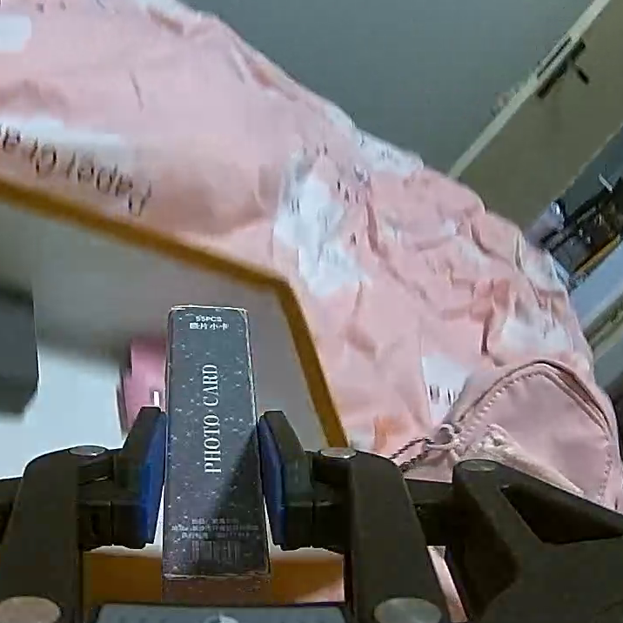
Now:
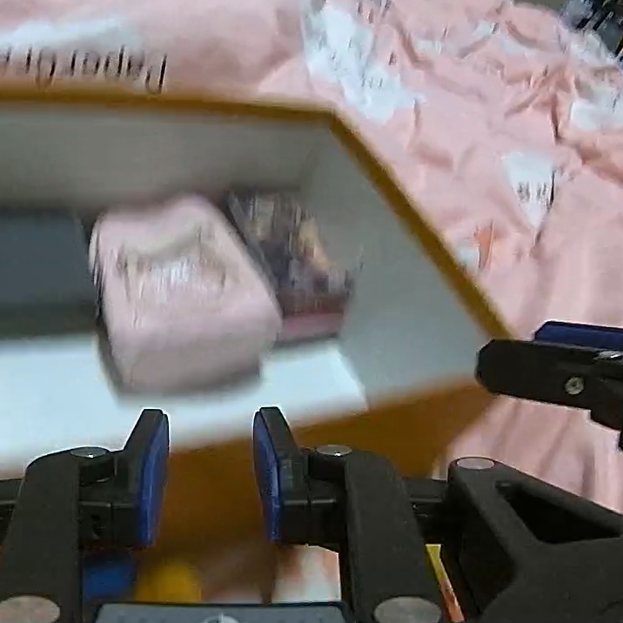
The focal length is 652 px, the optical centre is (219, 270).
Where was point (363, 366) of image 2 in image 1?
hidden
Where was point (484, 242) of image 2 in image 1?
[381, 432]
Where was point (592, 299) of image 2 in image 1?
hidden
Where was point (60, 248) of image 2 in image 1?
[15, 333]
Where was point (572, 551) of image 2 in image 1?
on the gripper
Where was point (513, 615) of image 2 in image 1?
on the gripper
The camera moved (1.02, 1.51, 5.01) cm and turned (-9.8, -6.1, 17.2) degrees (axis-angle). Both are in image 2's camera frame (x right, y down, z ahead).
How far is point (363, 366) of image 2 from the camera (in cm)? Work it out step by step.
Same point in image 1: hidden, so can't triangulate
Depth ≈ 39.1 cm
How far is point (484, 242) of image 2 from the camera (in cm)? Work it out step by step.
Same point in image 1: (381, 432)
Lens distortion: too large to triangulate
Depth ≈ 49.9 cm
